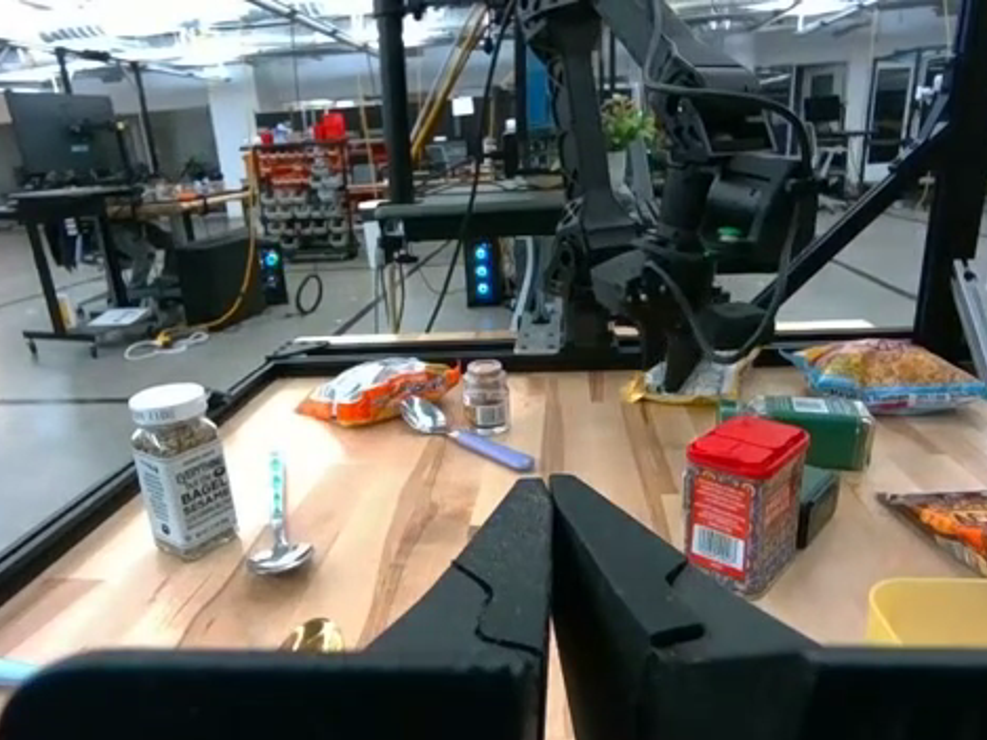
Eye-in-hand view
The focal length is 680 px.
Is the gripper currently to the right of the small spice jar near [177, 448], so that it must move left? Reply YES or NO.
YES.
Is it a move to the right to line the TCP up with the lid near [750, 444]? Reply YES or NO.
YES.
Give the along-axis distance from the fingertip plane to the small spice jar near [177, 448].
29.0 centimetres.
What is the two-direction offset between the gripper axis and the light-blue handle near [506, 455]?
0.8 centimetres right, then 18.9 centimetres down.
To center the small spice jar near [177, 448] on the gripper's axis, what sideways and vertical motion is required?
20.2 centimetres left, then 12.8 centimetres down.
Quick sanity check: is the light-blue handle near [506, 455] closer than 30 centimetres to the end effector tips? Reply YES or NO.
NO.
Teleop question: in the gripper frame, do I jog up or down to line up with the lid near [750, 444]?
Down.
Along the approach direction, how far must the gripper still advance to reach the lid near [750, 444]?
23.9 centimetres.
